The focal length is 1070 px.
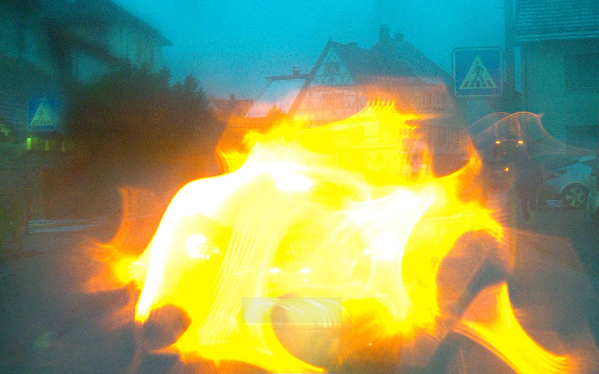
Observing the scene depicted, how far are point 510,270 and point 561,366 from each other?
6.48m

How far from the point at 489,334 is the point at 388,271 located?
2831 millimetres

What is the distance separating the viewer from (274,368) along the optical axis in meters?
7.11

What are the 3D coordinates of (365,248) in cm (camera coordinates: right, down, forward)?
(46, 45, 731)

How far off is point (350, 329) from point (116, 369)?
1.87 m

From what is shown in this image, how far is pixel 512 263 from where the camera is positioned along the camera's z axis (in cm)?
1507

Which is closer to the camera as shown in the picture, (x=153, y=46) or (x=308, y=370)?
(x=308, y=370)

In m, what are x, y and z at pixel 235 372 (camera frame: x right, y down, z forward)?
(-0.41, 1.25, 7.12)

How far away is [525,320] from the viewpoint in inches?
393

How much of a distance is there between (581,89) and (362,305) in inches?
1411

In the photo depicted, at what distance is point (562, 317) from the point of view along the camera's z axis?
1011 cm

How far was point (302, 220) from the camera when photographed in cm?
728

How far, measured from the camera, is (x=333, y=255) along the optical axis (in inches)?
286

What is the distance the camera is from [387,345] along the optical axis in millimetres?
7221

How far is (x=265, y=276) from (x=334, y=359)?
0.72m

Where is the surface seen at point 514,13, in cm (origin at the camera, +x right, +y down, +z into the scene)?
(339, -264, 1671)

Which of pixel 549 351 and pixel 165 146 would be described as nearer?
pixel 549 351

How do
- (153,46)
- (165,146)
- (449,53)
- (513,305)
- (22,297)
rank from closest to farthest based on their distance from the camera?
(513,305), (449,53), (22,297), (165,146), (153,46)

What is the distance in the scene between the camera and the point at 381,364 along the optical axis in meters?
7.34

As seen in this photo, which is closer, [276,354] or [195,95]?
[276,354]

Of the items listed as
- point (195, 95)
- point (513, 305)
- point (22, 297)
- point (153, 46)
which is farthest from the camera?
point (153, 46)

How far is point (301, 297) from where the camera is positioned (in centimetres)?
719

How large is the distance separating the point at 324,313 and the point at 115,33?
55.4 metres
